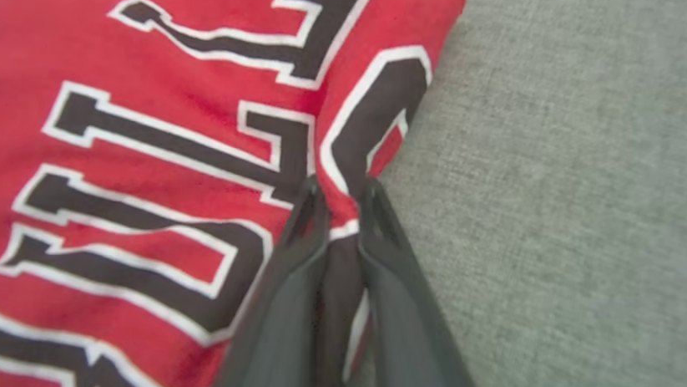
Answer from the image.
Q: distance from camera to the garment at [4, 22]? In millimeters, please. Leave out the unit.
A: 101
Q: how far is it the garment at [4, 22] to the spot at [485, 147]
In millimeters, please. Leave out the unit.
A: 131
Q: Straight-line distance, the spot at [677, 63] to the spot at [398, 17]? In millimeters, please. Leave out the unit.
A: 76
Q: Which is farther away in this picture, the spot at [617, 22] or the spot at [477, 231]?
A: spot at [617, 22]
